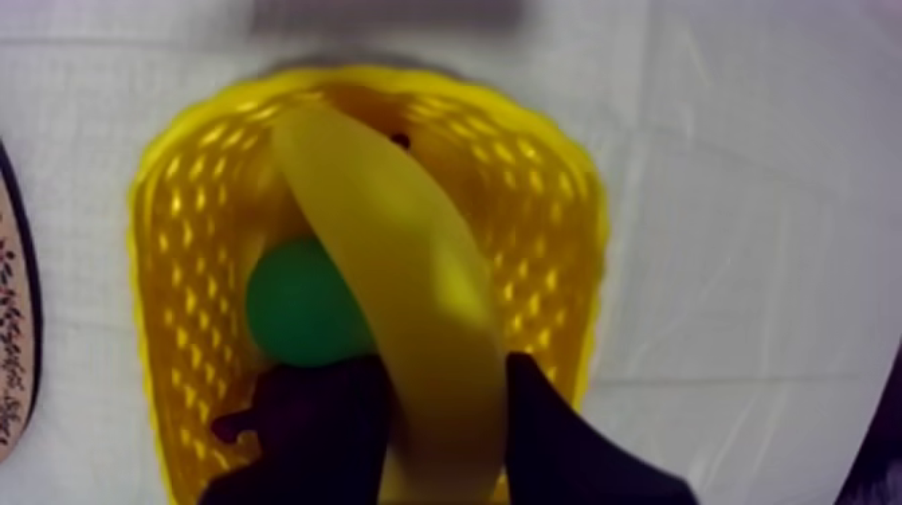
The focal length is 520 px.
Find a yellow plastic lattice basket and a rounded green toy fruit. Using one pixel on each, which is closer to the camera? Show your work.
Yellow plastic lattice basket: pixel (175, 215), depth ≈ 17.4 cm
Rounded green toy fruit: pixel (302, 312), depth ≈ 21.8 cm
Depths: 17.4 < 21.8
Answer: yellow plastic lattice basket
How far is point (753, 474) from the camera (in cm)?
41.8
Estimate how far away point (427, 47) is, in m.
0.260
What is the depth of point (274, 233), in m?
0.238
